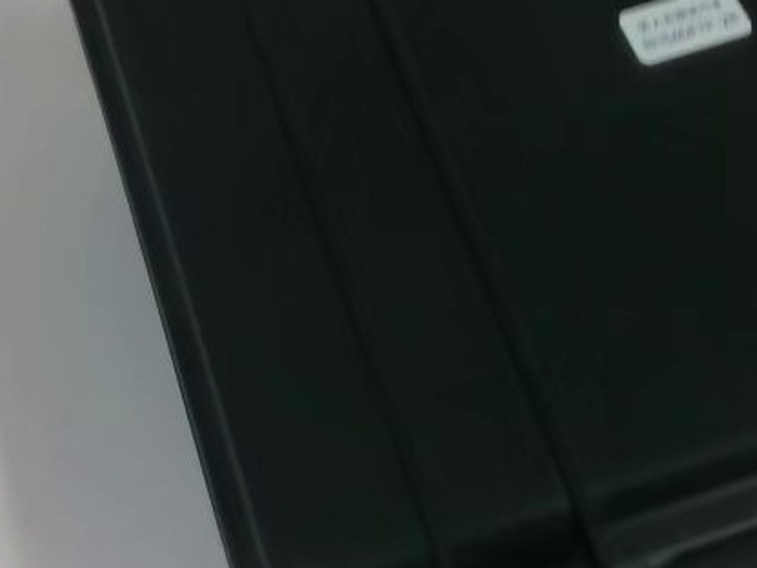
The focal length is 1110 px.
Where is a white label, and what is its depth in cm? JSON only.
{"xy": [690, 22], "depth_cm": 25.6}
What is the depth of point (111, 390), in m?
0.34
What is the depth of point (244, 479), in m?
0.21
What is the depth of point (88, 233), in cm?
35.3
